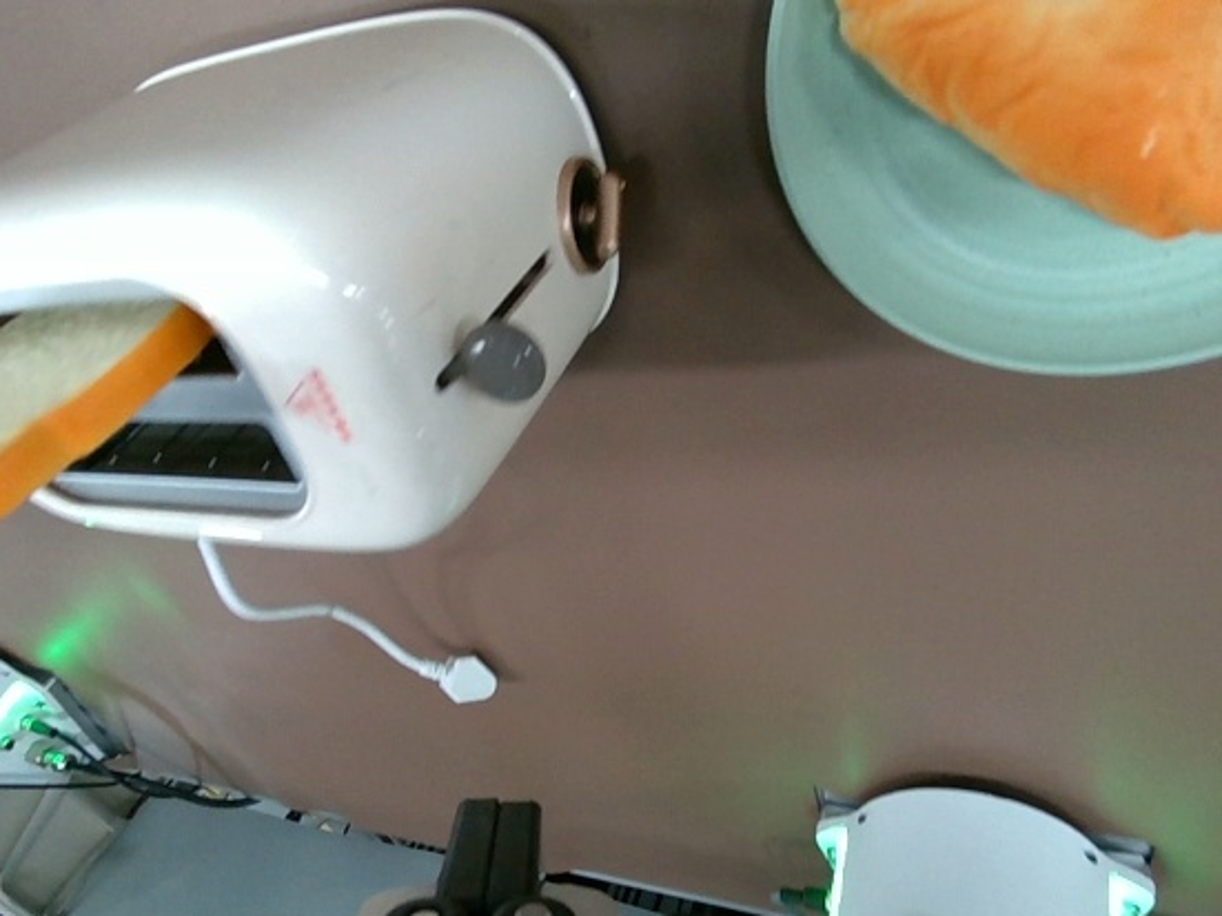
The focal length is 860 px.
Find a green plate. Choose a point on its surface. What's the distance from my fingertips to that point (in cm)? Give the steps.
Where the fingertips would meet: at (504, 827), depth ≈ 15.5 cm
Green plate: at (983, 265), depth ≈ 29.8 cm
Forward = object depth - fingertip depth = 29.8 - 15.5 = 14.3 cm
Right of the fingertips ≈ 15.9 cm
Down from the fingertips ≈ -14.8 cm
Distance = √(forward² + right² + down²) = √(14.3² + 15.9² + (-14.8)²) = 26.0 cm
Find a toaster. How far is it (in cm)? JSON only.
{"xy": [382, 198], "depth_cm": 22.2}
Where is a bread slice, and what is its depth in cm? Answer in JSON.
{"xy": [56, 378], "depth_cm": 24.0}
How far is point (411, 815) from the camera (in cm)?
86.7
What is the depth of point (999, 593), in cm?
40.2
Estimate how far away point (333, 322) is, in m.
0.22
